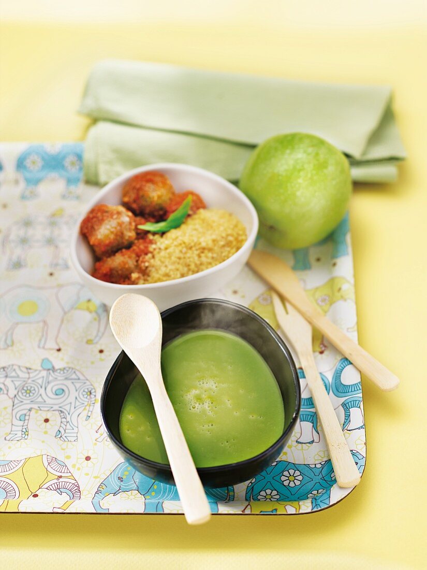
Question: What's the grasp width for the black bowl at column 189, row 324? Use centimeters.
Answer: 11.2 cm

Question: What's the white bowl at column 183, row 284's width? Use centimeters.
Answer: 12.1 cm

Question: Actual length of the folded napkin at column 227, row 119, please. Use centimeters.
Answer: 24.8 cm

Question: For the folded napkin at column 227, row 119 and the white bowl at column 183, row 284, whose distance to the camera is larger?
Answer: The folded napkin

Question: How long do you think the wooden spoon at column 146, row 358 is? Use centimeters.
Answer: 13.3 cm

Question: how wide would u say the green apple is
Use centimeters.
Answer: 7.7 cm

